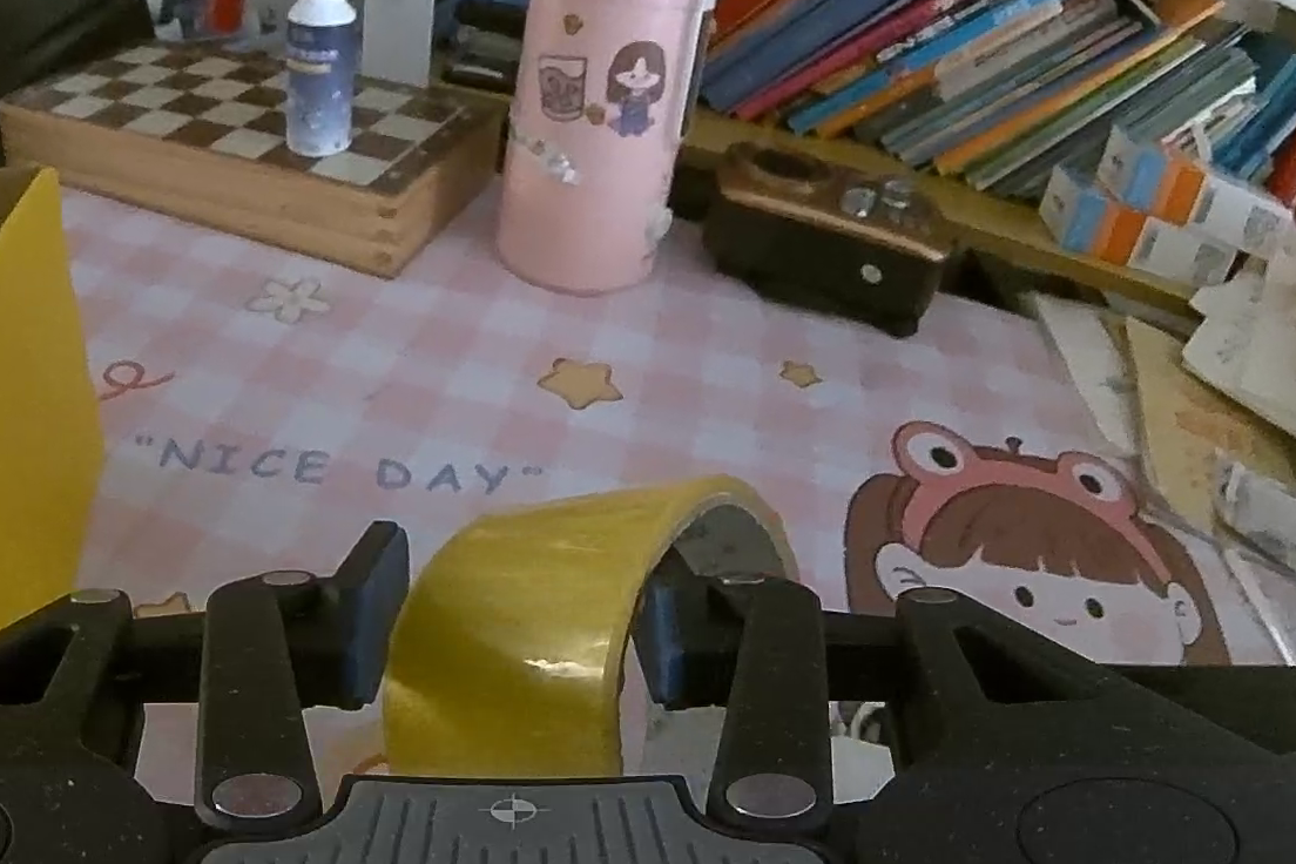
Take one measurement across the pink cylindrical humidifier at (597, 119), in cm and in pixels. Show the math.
Real size ~ 8.1 cm
Opposite edges: (512, 105), (683, 134)
Size in the image = sqrt((683 - 512)**2 + (134 - 105)**2) = 173 px
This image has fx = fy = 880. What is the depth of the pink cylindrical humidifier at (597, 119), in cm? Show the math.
Depth = focal length * real size / size in the image = 880 * 8.1 / 173 = 41.2 cm
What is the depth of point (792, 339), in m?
0.425
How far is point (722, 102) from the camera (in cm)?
56.7
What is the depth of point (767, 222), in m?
0.437
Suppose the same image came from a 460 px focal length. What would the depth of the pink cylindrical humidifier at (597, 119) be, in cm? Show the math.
Depth = focal length * real size / size in the image = 460 * 8.1 / 173 = 21.5 cm
